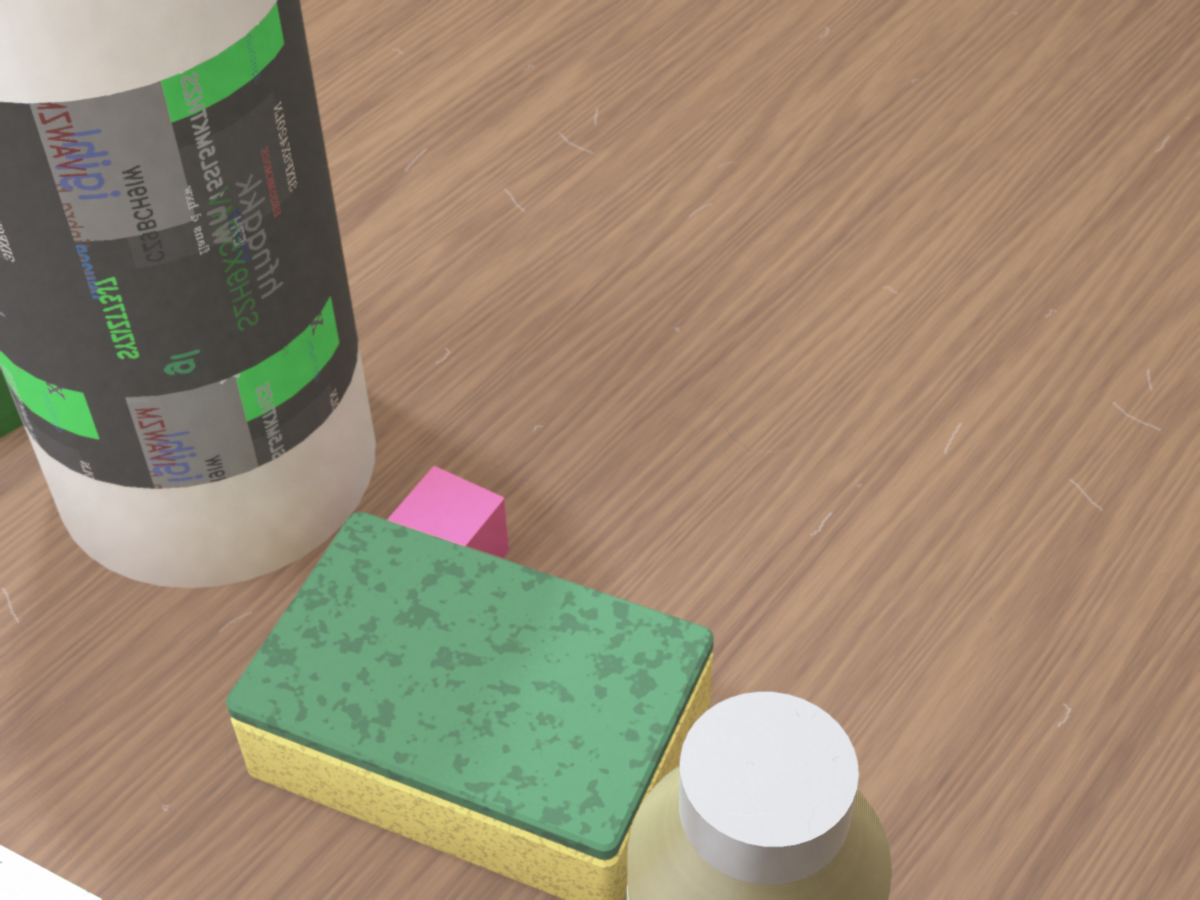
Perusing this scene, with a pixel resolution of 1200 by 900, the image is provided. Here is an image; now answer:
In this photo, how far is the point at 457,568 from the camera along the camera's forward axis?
40.9 cm

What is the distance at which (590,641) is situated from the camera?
39.4cm

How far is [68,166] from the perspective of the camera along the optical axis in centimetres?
34.2

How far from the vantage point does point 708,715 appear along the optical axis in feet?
0.969

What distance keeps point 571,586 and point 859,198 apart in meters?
0.201

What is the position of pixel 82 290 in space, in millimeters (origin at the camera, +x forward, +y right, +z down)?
(367, -111, -34)

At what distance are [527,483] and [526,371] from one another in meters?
0.043

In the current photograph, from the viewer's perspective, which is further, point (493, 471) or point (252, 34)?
point (493, 471)

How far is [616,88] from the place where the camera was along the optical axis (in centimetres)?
58.5

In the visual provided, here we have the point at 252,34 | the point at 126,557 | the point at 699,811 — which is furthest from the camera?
the point at 126,557

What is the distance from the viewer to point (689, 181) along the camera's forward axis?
55.2 cm

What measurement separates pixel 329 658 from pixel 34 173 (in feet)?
0.411

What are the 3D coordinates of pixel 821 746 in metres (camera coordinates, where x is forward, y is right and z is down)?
(0.291, 0.038, 0.050)

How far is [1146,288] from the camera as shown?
0.515 metres

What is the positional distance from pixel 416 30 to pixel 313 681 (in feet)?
0.984

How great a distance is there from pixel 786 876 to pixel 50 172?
0.650ft

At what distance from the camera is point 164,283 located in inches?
14.51

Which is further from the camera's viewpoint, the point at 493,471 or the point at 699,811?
the point at 493,471

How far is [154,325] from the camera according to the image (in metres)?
0.376

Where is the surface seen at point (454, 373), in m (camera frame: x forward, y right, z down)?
(0.496, -0.042, -0.022)

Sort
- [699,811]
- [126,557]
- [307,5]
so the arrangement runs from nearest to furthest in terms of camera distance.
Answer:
[699,811], [126,557], [307,5]

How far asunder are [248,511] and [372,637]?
0.185ft

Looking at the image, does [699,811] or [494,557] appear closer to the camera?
[699,811]
